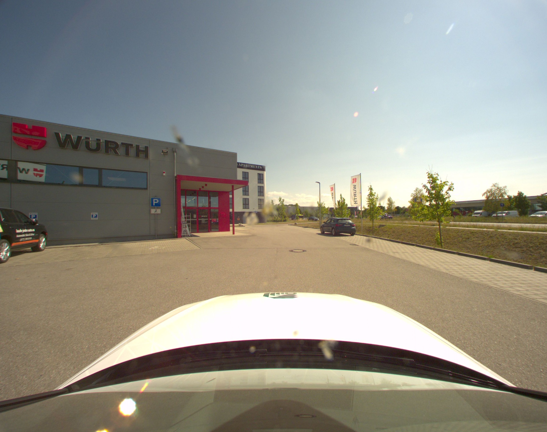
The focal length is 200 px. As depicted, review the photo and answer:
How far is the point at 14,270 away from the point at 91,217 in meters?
7.00

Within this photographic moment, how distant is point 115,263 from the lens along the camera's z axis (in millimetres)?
6805

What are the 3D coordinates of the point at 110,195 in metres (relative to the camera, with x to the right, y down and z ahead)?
(-10.34, -1.21, 12.66)

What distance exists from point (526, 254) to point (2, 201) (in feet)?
90.5

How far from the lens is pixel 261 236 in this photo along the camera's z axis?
1514 cm

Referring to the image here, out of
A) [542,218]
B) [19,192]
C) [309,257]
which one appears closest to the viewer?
[309,257]

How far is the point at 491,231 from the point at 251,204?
41.9 m

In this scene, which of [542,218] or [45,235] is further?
[542,218]

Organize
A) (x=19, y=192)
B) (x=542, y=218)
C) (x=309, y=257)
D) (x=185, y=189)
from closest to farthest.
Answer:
1. (x=309, y=257)
2. (x=19, y=192)
3. (x=185, y=189)
4. (x=542, y=218)

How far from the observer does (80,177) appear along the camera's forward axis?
12.1m

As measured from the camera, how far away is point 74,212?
464 inches

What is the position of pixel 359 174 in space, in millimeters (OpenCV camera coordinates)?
(10192, -4943, 25514)

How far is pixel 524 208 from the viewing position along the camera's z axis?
119 ft

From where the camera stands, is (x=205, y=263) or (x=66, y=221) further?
(x=66, y=221)

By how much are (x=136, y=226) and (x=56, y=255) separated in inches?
192

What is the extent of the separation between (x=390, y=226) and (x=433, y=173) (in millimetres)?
10504

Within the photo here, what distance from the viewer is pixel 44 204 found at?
36.5 feet

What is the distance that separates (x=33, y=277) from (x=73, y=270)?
76 centimetres

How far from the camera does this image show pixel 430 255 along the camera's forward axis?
7.64 meters

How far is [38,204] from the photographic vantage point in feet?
36.2

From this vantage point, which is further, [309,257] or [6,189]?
[6,189]

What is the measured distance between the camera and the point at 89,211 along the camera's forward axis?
12.1 meters

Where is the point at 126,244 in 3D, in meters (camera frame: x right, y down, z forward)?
(-8.75, 1.68, 11.90)
